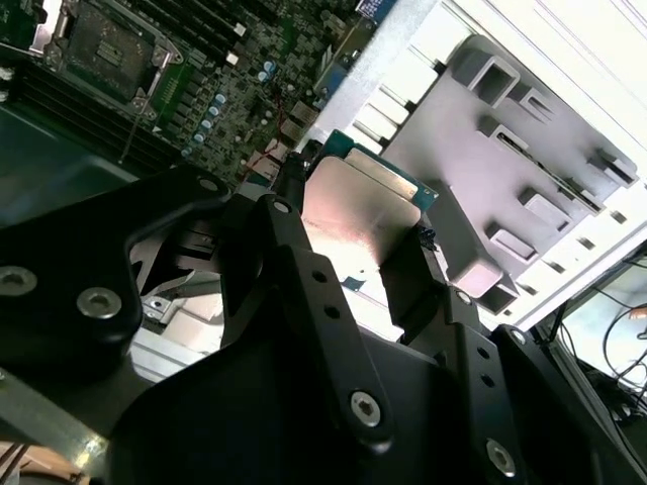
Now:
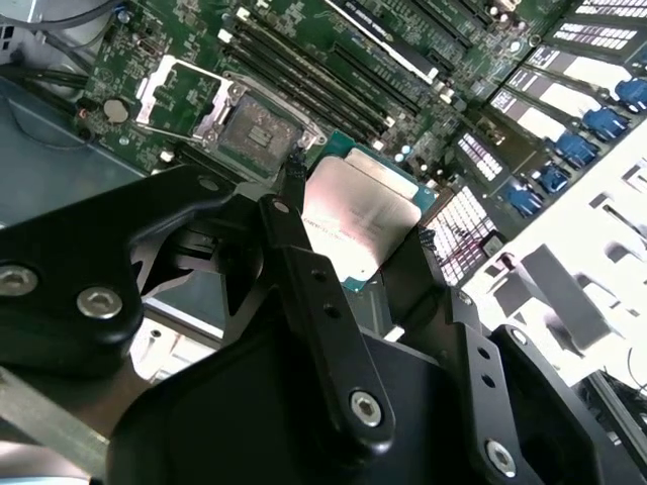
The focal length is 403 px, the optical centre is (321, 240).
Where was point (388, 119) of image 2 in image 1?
[239, 27]
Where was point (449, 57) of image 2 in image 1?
out of view
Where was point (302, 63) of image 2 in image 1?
out of view
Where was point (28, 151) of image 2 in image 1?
out of view
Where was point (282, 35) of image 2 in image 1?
out of view
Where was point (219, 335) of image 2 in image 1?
hidden
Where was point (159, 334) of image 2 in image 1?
hidden
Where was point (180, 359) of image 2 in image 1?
hidden
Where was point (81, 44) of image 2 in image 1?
out of view
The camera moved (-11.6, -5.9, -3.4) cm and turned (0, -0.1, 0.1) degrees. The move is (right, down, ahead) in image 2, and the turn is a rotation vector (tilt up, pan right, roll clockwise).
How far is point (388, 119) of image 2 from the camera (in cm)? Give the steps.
Match in image 1: (239, 27)
Lens distortion: small
With the camera's turn undone = (239, 27) rotated by (0, 0.1, -0.1) degrees = (239, 27)
Parallax in x = 239 - 388 = -149 px
Pixels from centre = 239 - 321 = -82 px
Depth = (focal length * move right - pixels from centre * move ahead) / parallax = (403 * (-11.6) - (-82) * (-3.4)) / (-149) = (-4674.8 - 278.8) / (-149) = -4953.6 / (-149) = 33.2 cm
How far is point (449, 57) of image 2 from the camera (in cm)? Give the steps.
Match in image 1: out of view, so can't triangulate
Estimated depth ≈ 32.1 cm
